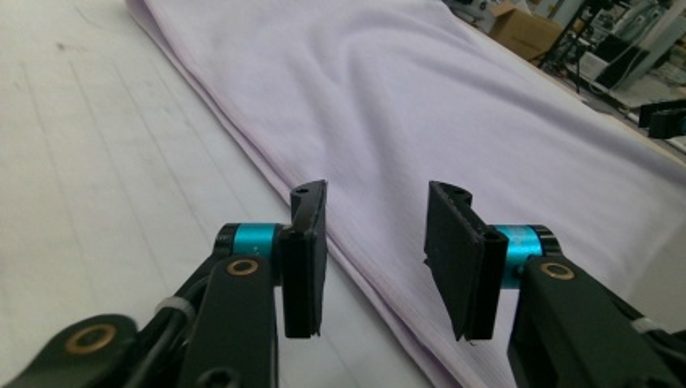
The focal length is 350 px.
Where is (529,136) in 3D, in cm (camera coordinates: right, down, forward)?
(15.9, -4.9, 29.9)

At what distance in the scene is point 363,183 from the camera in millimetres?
190

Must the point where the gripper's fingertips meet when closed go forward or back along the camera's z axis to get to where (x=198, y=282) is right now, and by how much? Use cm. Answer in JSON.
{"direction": "back", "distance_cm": 4.4}

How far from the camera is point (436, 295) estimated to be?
153 millimetres

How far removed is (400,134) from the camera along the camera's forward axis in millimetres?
222

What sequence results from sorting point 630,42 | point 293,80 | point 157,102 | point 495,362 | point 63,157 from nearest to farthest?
point 495,362 → point 63,157 → point 157,102 → point 293,80 → point 630,42

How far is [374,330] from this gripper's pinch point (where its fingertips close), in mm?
49

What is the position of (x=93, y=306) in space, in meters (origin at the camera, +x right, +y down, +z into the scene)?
(-0.079, 0.035, 0.109)

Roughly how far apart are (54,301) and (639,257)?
303 mm

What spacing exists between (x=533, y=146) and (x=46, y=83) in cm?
32.4

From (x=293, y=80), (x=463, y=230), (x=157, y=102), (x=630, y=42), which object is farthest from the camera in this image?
(x=630, y=42)

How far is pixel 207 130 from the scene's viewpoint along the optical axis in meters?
0.184

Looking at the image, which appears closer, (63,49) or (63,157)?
(63,157)

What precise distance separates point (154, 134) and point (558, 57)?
9.925ft

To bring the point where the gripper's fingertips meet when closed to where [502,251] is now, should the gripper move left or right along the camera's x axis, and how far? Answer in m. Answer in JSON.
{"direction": "right", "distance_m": 0.024}

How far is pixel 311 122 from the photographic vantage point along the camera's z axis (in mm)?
215

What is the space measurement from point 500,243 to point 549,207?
18.8 centimetres

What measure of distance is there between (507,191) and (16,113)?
0.263 metres

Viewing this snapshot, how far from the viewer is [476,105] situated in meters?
0.306

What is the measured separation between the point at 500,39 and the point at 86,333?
2.977m

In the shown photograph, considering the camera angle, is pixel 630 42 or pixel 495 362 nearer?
pixel 495 362

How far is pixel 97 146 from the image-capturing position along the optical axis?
6.07 inches

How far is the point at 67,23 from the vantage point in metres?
0.211

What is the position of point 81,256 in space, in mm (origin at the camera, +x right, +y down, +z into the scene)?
(-89, 21, 119)

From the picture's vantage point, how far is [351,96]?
246 mm

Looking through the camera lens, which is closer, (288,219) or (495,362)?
(495,362)

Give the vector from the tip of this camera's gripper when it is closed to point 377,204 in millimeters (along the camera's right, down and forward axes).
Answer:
(8, -2, 68)
